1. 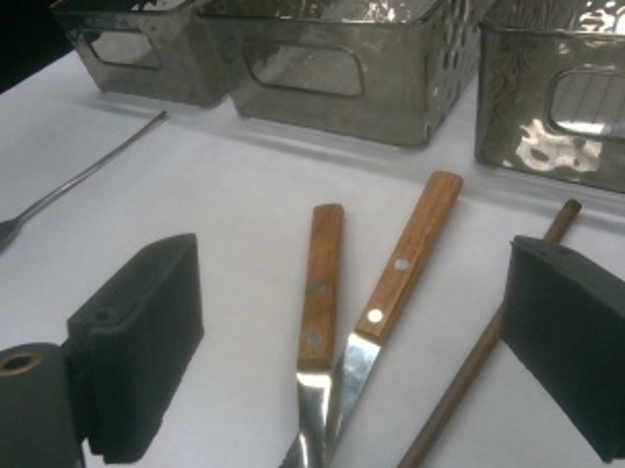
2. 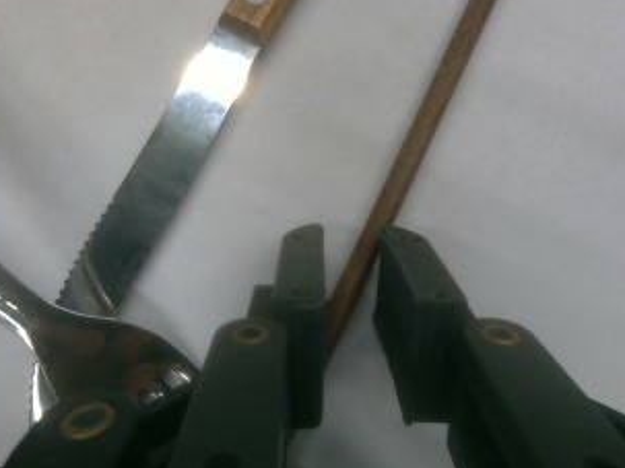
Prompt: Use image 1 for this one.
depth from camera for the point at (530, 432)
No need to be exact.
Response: It's 6 in away.

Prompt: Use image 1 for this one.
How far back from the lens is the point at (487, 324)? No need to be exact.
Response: Close to 7 in.

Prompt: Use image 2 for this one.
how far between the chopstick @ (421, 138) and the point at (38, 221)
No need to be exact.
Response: Somewhere around 4 in.

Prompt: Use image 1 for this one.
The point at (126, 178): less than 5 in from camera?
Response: nope

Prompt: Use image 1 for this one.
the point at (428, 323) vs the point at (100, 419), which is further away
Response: I'd go with the point at (428, 323).

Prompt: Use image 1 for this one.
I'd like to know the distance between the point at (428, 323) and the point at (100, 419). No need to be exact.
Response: That's roughly 6 in.

